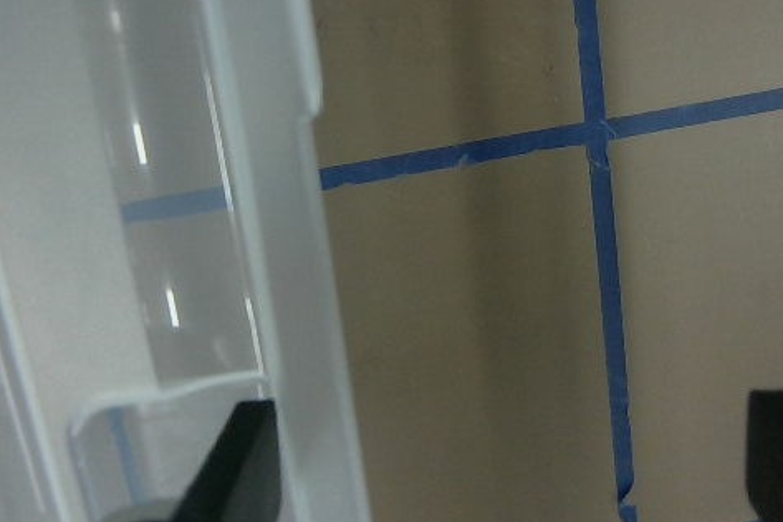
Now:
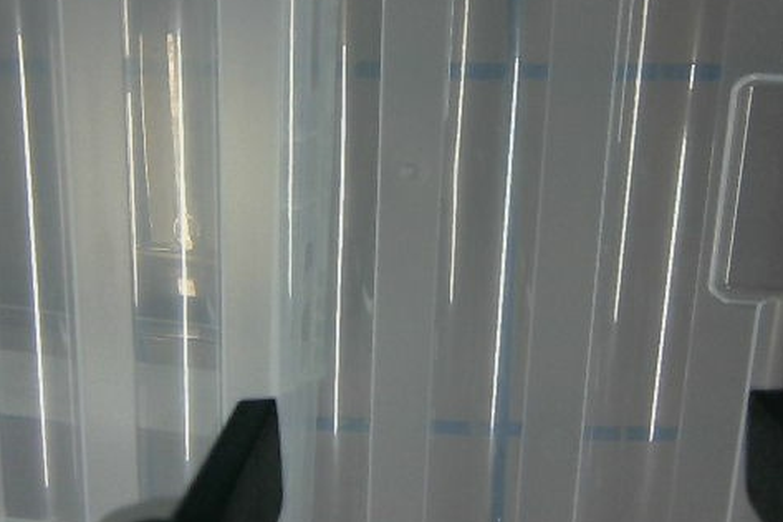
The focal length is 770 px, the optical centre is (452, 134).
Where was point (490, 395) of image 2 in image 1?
out of view
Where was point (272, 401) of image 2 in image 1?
on the gripper
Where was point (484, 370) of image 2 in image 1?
out of view
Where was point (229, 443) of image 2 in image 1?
on the gripper
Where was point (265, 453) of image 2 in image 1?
on the gripper
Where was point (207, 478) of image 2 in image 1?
on the gripper
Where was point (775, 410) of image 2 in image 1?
on the gripper
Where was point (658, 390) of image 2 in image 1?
out of view
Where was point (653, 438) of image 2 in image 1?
out of view
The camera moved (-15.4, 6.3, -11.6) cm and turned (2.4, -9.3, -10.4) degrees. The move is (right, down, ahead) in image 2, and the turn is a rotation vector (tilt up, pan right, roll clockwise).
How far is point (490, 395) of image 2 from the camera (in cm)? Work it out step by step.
In image 1: out of view, so can't triangulate
Depth by eye ≈ 50.6 cm
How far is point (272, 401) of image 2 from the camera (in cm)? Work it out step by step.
In image 1: it moves with the camera, so can't triangulate
Depth by eye ≈ 14.8 cm
